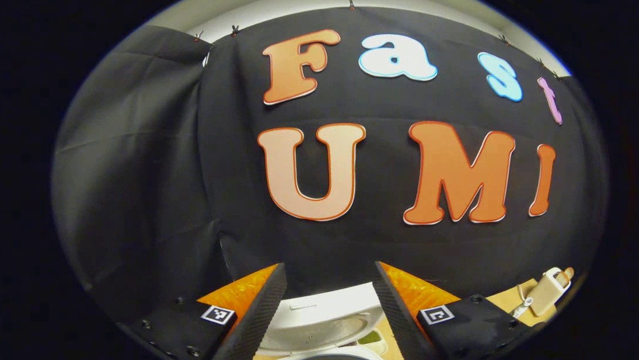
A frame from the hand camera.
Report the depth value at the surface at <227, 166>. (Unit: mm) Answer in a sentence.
The surface at <227, 166> sits 610mm from the camera.
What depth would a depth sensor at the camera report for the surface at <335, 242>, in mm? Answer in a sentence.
Judging by eye, the surface at <335, 242> is 538mm from the camera.
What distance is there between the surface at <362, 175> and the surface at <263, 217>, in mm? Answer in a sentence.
The distance of the surface at <362, 175> from the surface at <263, 217> is about 374mm.
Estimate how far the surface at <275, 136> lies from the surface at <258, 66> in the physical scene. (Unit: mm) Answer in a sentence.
The real-world distance between the surface at <258, 66> and the surface at <275, 136> is approximately 328mm.
